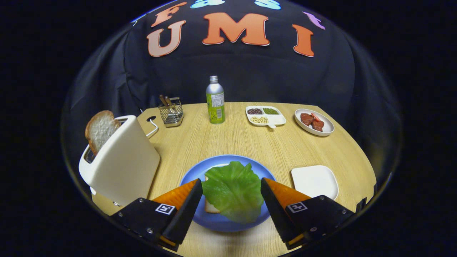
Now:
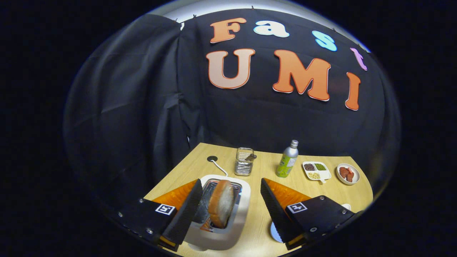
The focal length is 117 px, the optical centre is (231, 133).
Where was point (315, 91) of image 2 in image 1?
[251, 38]
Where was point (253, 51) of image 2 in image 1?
[184, 21]
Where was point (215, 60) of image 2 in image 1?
[152, 37]
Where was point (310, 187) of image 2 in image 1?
[253, 134]
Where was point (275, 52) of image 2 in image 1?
[205, 16]
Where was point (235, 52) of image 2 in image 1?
[168, 26]
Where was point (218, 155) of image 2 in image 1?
[157, 114]
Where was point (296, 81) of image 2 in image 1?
[227, 32]
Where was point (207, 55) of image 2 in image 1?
[148, 36]
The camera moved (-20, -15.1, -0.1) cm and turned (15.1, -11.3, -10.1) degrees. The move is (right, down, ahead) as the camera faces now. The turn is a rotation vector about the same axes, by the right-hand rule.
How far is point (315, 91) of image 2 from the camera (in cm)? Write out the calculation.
In image 1: (251, 38)
Lens distortion: too large to triangulate
Depth by eye ≈ 50.3 cm
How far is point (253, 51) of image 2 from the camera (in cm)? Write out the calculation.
In image 1: (184, 21)
Lens distortion: too large to triangulate
Depth by eye ≈ 51.7 cm
